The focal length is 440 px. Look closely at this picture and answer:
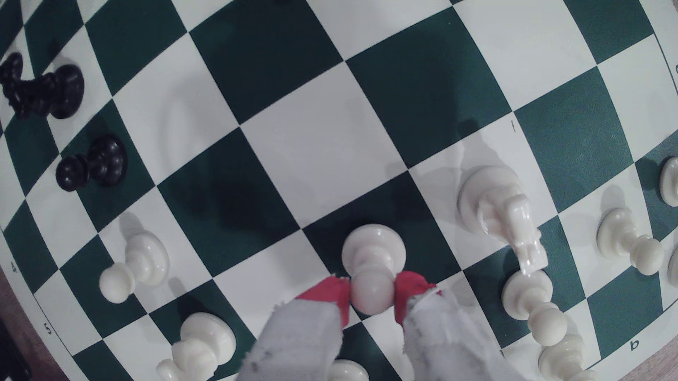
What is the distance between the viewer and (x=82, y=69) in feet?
0.403

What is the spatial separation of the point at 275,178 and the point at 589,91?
0.341 ft

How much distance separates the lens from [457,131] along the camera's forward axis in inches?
4.85

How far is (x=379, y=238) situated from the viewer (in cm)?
12.3

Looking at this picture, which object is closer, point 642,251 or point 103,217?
point 642,251

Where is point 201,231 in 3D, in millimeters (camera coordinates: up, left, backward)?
(-11, 50, -134)

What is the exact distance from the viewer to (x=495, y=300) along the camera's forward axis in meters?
0.135

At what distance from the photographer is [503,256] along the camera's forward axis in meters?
0.131

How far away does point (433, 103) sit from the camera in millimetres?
122

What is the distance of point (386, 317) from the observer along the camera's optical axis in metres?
0.138

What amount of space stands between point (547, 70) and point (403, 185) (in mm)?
58

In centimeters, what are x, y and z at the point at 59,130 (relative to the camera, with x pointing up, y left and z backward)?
(2.7, 11.5, -12.9)

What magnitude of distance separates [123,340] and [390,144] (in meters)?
0.133

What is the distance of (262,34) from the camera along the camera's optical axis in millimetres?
119

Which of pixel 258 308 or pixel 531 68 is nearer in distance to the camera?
pixel 531 68

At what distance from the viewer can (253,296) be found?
0.455 ft

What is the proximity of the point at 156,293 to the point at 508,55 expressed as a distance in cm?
14.4

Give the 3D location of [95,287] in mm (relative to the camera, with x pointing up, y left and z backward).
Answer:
(-36, 106, -144)

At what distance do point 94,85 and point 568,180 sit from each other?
166mm

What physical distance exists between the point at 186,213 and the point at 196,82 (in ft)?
0.140
